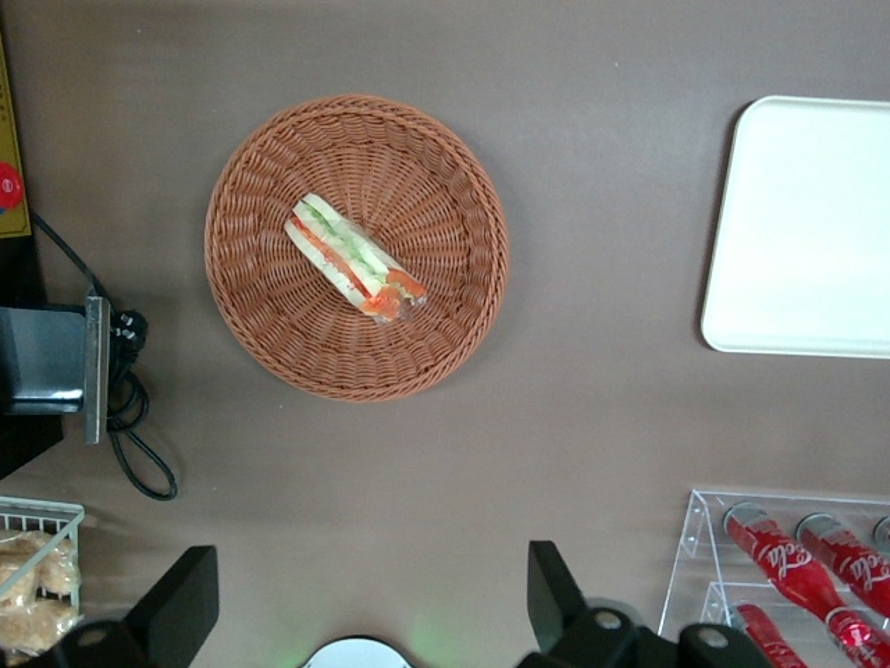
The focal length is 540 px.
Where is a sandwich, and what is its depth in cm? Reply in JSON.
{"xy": [351, 258], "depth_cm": 48.0}
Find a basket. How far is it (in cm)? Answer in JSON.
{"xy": [264, 336], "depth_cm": 55.3}
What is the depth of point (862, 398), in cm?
63.1
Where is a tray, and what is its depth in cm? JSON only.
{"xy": [807, 223], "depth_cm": 57.6}
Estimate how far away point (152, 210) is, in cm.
55.9
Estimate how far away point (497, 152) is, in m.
0.552
